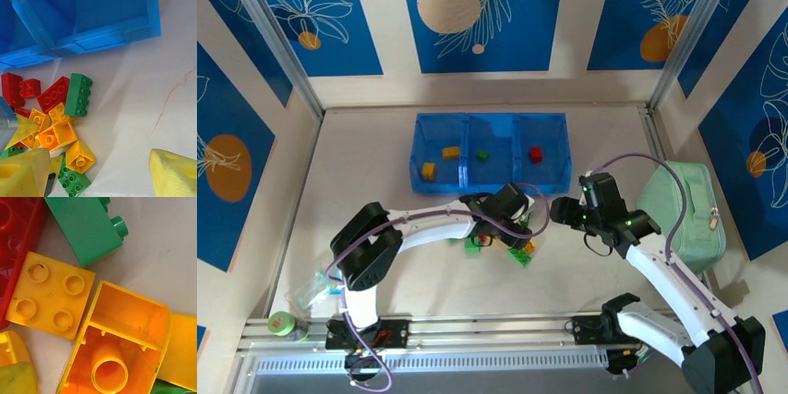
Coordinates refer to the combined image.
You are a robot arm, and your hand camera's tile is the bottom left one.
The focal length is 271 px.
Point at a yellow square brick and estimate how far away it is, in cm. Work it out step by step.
Location: (51, 292)
Edge pixels: (39, 330), (62, 262)
Size in pixels = sqrt((62 - 39)**2 + (330 - 262)**2) = 72 px
Real size ~ 3.1 cm
Distance from the camera = focal length * real size / size in pixels = 271 * 3.1 / 72 = 11.7 cm
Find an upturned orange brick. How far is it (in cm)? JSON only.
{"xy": [109, 372], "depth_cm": 10.1}
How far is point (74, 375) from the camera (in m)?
0.103
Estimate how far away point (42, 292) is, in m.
0.116
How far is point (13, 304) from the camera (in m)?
0.113
